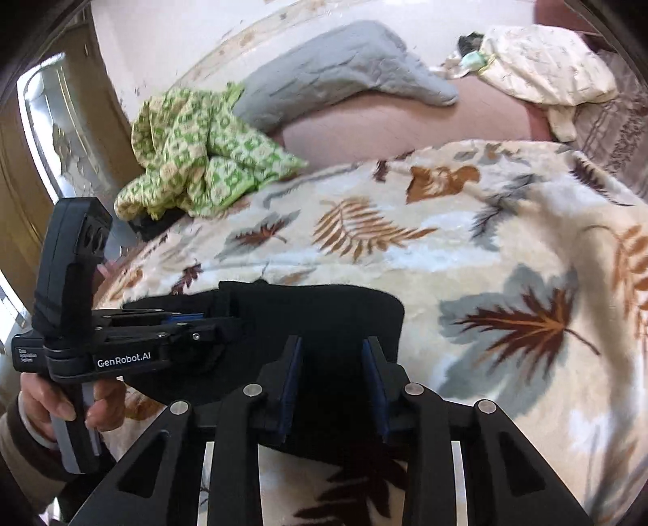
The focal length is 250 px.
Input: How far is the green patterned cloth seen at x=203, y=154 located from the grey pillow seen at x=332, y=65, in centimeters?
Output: 37.5
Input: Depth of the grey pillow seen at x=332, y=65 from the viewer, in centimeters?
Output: 39.1
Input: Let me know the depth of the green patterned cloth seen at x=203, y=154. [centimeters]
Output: 50.8
